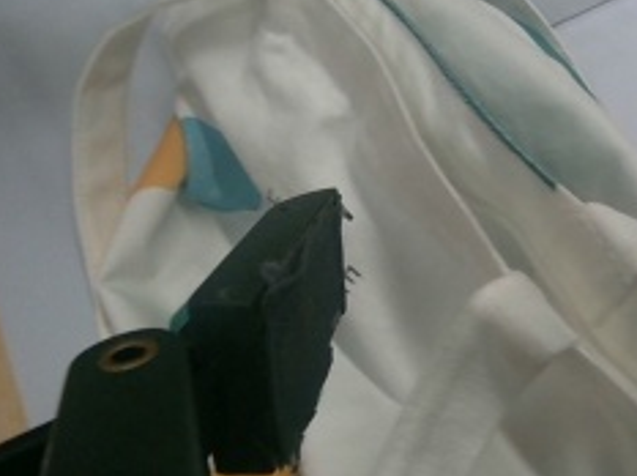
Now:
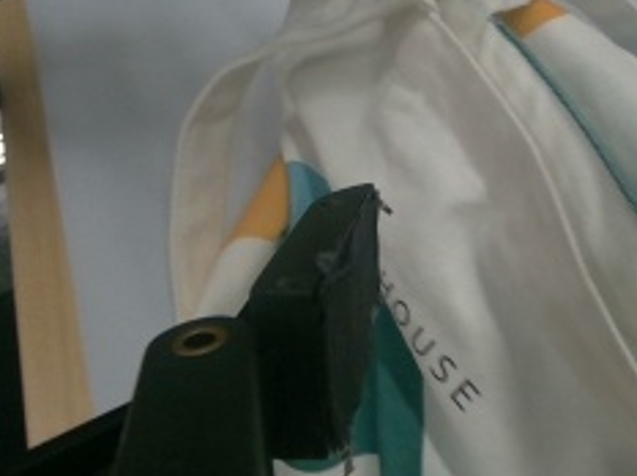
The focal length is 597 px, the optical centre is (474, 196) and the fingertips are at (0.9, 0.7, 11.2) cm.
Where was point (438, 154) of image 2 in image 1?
[309, 83]
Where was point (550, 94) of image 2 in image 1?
[401, 25]
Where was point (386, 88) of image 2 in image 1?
[259, 34]
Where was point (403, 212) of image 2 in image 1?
[282, 132]
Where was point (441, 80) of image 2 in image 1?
[304, 19]
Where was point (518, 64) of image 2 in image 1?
out of view
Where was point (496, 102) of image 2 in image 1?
[350, 30]
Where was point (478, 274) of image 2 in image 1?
[350, 175]
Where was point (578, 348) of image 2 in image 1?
[432, 217]
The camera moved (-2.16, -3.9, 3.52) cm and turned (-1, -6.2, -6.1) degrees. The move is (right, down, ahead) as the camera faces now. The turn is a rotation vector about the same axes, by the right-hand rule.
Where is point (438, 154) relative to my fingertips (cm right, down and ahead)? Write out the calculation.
In image 1: (309, 83)
Lens distortion: small
Without the rotation = (309, 83) rotated by (1, 6.2, 6.1) degrees = (389, 62)
Disparity in y = 62 − 154 = -92 px
Pixels from centre = 62 − 196 = -134 px
Depth = (focal length × move down − pixels from centre × move ahead) ÷ disparity = (597 × (-3.9) − (-134) × 3.52) ÷ (-92) = (-2328.3 − (-471.68)) ÷ (-92) = -1856.62 ÷ (-92) = 20.2 cm
Right of the camera = (x − centre x) × depth ÷ focal length = (438 − 474) × 20.2 ÷ 597 = -1.2 cm
Down from the camera = (y − centre y) × depth ÷ focal length = (154 − 196) × 20.2 ÷ 597 = -1.4 cm
Offset = (right, down, depth) − fingertips = (-1.2, -1.4, 20.2) − (0.9, 0.7, 11.2) = (-2.1, -2.1, 9.0) cm
Between the fingers? no
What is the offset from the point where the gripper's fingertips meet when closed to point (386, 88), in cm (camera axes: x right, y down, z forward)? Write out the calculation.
In image 1: (259, 34)
Lens distortion: small
Without the rotation = (259, 34) rotated by (1, 6.2, 6.1) degrees = (347, 10)
Disparity in y = 10 − 88 = -78 px
Pixels from centre = 10 − 196 = -186 px
Depth = (focal length × move down − pixels from centre × move ahead) ÷ disparity = (597 × (-3.9) − (-186) × 3.52) ÷ (-78) = (-2328.3 − (-654.72)) ÷ (-78) = -1673.58 ÷ (-78) = 21.5 cm
Right of the camera = (x − centre x) × depth ÷ focal length = (386 − 474) × 21.5 ÷ 597 = -3.2 cm
Down from the camera = (y − centre y) × depth ÷ focal length = (88 − 196) × 21.5 ÷ 597 = -3.9 cm
Offset = (right, down, depth) − fingertips = (-3.2, -3.9, 21.5) − (0.9, 0.7, 11.2) = (-4.1, -4.6, 10.3) cm
Between the fingers? no
